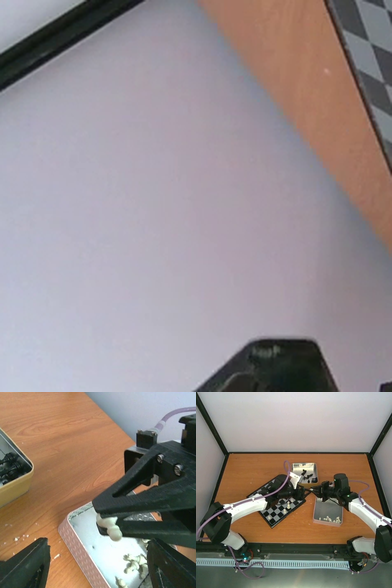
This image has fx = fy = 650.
**Camera-to-spot at pixel (91, 38) range? Reply in plain English.**
Relative to the camera, the spot at pixel (91, 38) sits at a depth of 34.0 inches.

**Could you work out the distance between the spot at pixel (29, 335) and the spot at pixel (160, 275)? Reply in plain English.**
A straight line from the spot at pixel (29, 335) to the spot at pixel (160, 275) would be 6.4 inches long.

**How distant is the spot at pixel (362, 383) from the spot at pixel (91, 38)? Reply in plain English.**
The spot at pixel (91, 38) and the spot at pixel (362, 383) are 21.6 inches apart.

**Give the 3D distance separating the spot at pixel (32, 213) and the spot at pixel (274, 147). Reply in plain English.**
Going straight from the spot at pixel (32, 213) to the spot at pixel (274, 147) covers 11.9 inches.

**Quick one: depth of the spot at pixel (160, 275)? Reply in plain English.**
The spot at pixel (160, 275) sits 31.2 inches from the camera.

**i need the depth for the spot at pixel (29, 335)
Reply in plain English.**
The camera's distance to the spot at pixel (29, 335) comes out to 31.5 inches.

